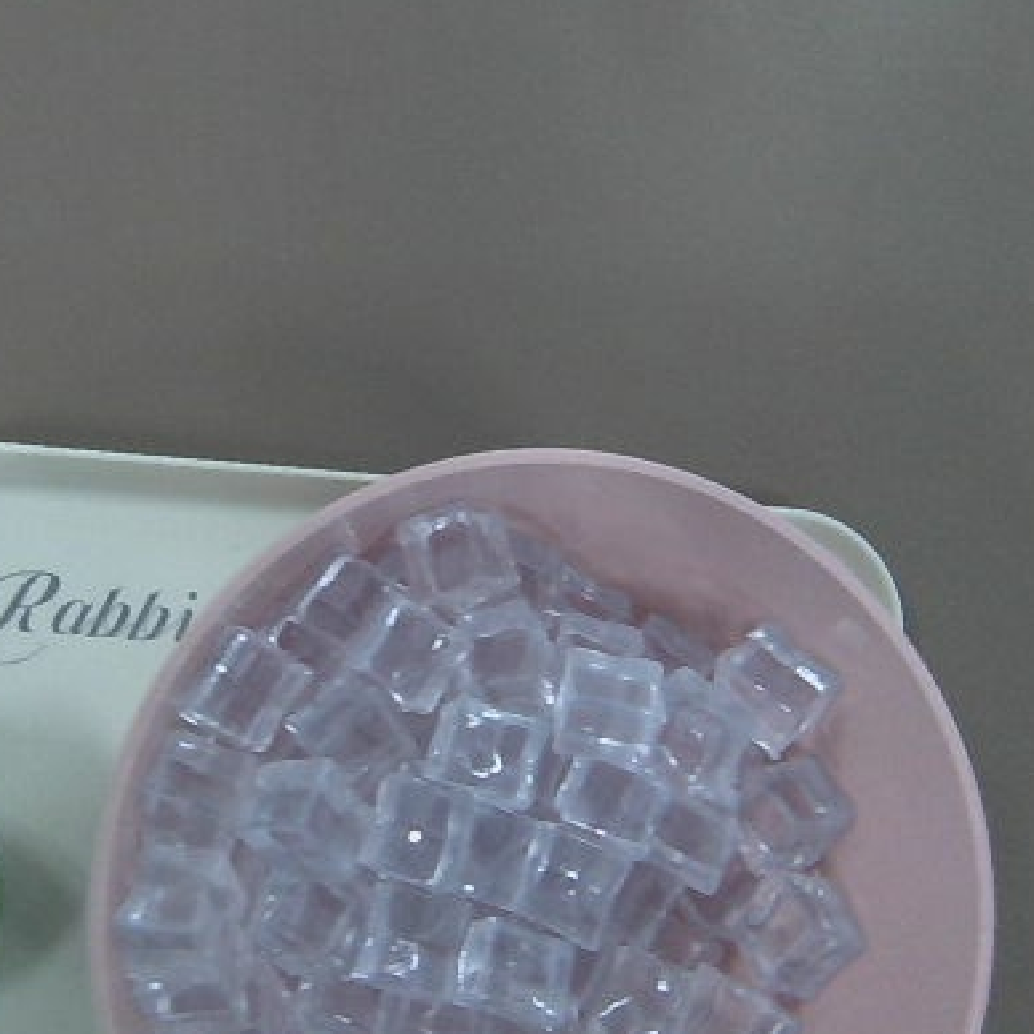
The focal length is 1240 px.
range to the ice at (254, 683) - 29 centimetres.
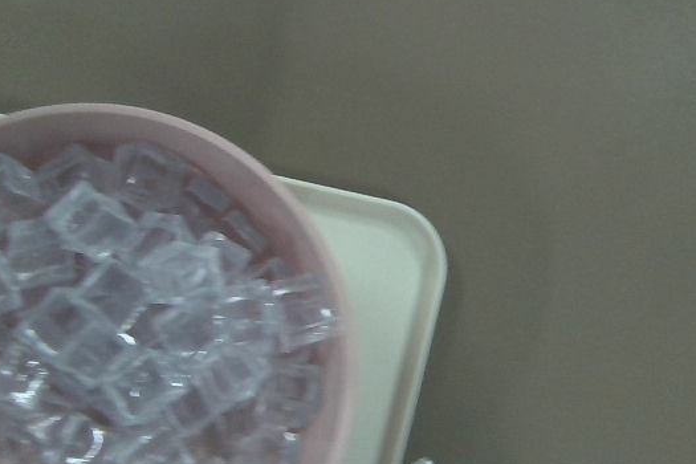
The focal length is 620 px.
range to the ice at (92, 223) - 25 centimetres.
